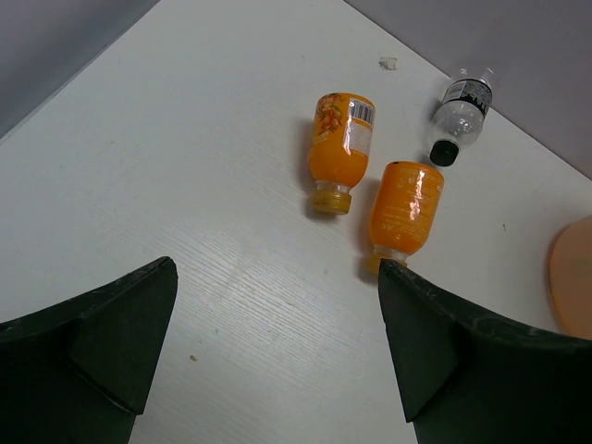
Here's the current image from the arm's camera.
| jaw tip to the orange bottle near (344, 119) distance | 0.247 meters |
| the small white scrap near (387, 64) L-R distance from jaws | 0.136 meters right |
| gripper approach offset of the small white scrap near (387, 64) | 0.400 meters |
